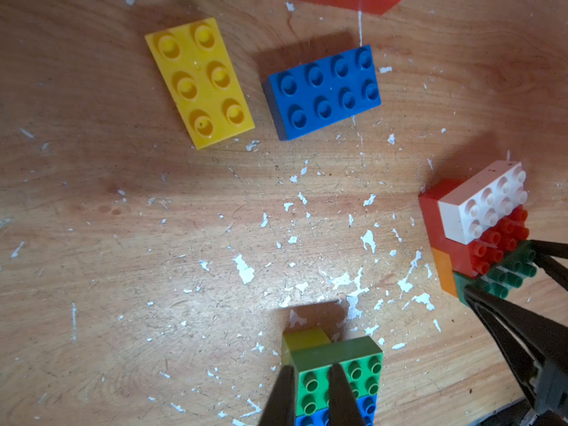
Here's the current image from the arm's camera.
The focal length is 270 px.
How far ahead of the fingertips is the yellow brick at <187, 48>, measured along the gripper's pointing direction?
7.9 cm

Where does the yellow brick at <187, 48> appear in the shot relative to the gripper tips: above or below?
above

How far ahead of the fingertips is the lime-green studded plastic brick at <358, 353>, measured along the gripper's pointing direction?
6.5 cm

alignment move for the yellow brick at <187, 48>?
5.6 cm left, 10.2 cm up

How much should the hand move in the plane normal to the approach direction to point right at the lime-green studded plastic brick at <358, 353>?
3.3 cm right, 6.7 cm down

